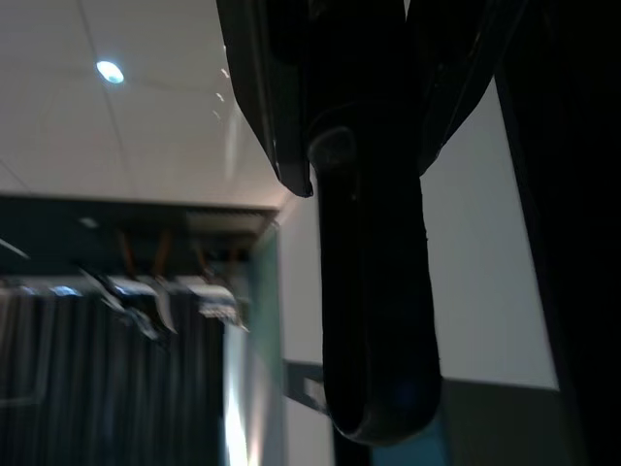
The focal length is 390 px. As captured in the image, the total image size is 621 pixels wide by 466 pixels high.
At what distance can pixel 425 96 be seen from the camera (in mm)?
72

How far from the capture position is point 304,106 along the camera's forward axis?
0.067 metres

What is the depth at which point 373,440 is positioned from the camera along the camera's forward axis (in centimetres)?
7.1

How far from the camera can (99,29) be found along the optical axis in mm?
899

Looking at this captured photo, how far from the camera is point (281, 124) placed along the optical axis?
6.9 cm

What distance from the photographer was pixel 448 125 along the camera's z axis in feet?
0.253
